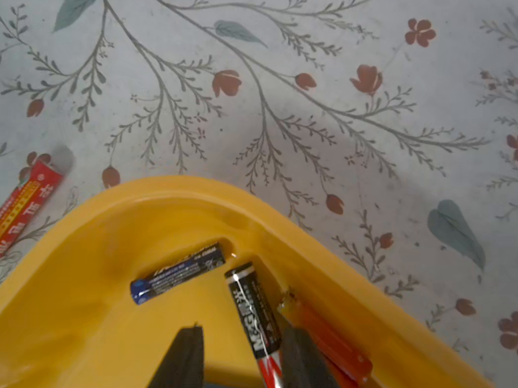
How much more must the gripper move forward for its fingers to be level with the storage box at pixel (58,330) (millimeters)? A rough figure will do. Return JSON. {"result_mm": 25}
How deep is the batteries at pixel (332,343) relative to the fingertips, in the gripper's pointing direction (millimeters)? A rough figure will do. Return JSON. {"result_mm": 29}
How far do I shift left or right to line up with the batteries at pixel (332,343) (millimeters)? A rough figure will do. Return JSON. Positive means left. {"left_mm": -37}
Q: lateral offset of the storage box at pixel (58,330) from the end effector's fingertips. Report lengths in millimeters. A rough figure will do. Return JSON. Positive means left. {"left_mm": 72}
